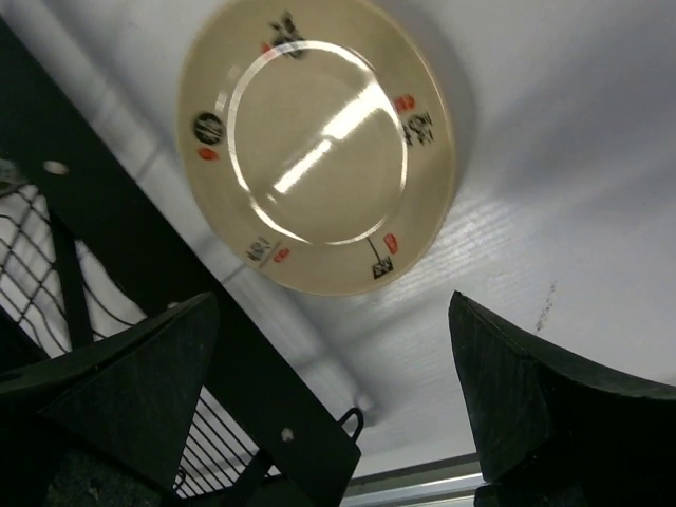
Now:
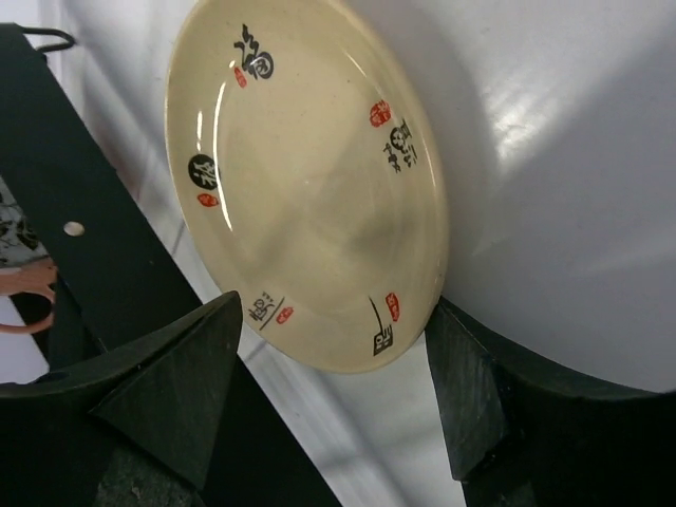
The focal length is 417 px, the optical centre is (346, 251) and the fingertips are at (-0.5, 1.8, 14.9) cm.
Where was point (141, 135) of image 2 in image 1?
[95, 75]
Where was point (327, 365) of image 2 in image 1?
[325, 291]
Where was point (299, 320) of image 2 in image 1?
[296, 259]
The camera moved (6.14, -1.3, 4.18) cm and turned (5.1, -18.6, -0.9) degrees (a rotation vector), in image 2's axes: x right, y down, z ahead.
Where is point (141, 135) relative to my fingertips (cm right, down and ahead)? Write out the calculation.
Same point in image 1: (95, 75)
Lens distortion: small
Without the rotation = (95, 75) rotated by (-5.1, 18.6, 0.9) degrees = (261, 133)
Shift in x = 261 − 141 = 120 px
Pixels from centre = 261 − 346 = -85 px
Depth = (focal length × move right − pixels from centre × move ahead) ÷ shift = (417 × 6.14 − (-85) × 4.18) ÷ 120 = (2560.38 − (-355.3)) ÷ 120 = 2915.68 ÷ 120 = 24.3 cm
Right of the camera ≈ -12.1 cm
Down from the camera ≈ -6.8 cm
From the fingertips = (right, down, depth) − fingertips = (-12.1, -6.8, 24.3) − (-0.5, 1.8, 14.9) = (-11.6, -8.6, 9.4) cm
Between the fingers? no
